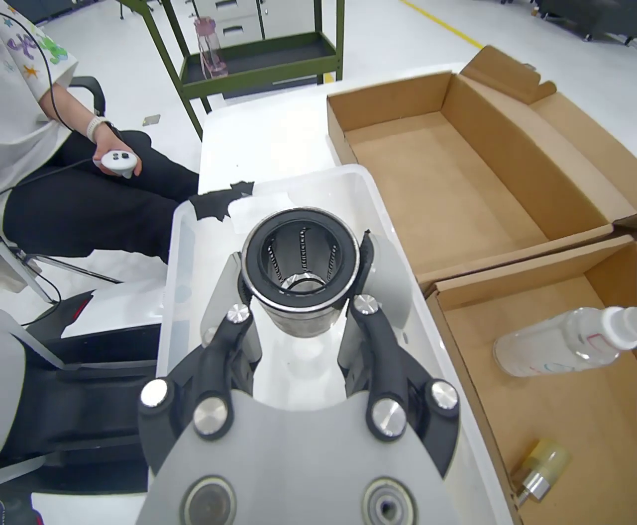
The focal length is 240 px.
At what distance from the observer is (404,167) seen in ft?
1.157

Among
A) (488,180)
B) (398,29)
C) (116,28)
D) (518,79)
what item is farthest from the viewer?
(116,28)

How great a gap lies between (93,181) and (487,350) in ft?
2.466

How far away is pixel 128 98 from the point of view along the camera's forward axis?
1813 millimetres

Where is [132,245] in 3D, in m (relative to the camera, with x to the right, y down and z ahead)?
(-0.418, -0.019, 0.542)

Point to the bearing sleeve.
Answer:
[304, 318]

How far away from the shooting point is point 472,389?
164 millimetres

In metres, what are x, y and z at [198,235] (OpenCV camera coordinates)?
(-0.126, -0.020, 0.261)

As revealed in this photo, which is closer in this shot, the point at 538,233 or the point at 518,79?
the point at 538,233

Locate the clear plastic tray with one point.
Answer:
(172,278)

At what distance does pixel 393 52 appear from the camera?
1.780 metres

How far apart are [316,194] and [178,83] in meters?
0.975

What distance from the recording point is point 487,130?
32.0 centimetres

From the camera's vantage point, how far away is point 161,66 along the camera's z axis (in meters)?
2.044

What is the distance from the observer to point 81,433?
0.452m

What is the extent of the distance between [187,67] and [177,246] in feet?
3.969

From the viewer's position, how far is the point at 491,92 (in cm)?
35.6

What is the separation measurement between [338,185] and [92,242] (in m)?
0.597

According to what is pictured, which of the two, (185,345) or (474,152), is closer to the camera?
(185,345)
